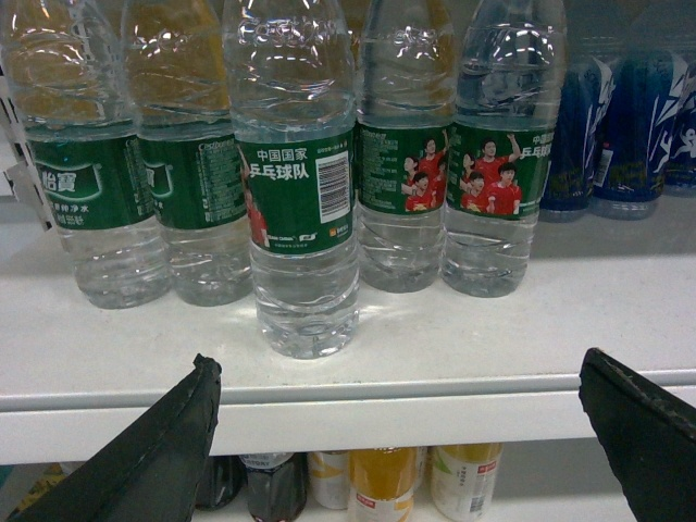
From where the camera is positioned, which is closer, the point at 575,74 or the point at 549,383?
the point at 549,383

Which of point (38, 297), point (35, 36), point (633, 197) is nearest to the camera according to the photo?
point (35, 36)

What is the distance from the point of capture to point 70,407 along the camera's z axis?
233 millimetres

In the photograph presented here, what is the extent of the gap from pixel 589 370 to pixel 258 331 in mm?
216

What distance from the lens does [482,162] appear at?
0.865 feet

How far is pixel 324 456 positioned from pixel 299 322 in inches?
9.33

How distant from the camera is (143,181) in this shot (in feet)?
0.90

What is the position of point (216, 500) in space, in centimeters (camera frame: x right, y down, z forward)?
(-14.7, 24.6, 45.9)

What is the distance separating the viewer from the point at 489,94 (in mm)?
249

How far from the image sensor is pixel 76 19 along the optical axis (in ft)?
0.76

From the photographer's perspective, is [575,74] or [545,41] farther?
[575,74]

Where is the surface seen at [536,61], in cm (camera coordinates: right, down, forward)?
(10.1, -11.6, 24.2)

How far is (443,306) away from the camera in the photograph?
0.997 ft

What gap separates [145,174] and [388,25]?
0.566 feet

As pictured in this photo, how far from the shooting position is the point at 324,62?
18.5 cm

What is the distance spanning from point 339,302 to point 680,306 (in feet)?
0.79

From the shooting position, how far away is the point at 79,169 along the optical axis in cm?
24.9

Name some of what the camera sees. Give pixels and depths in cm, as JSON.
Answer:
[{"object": "white shelf", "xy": [457, 338], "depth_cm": 27.2}]
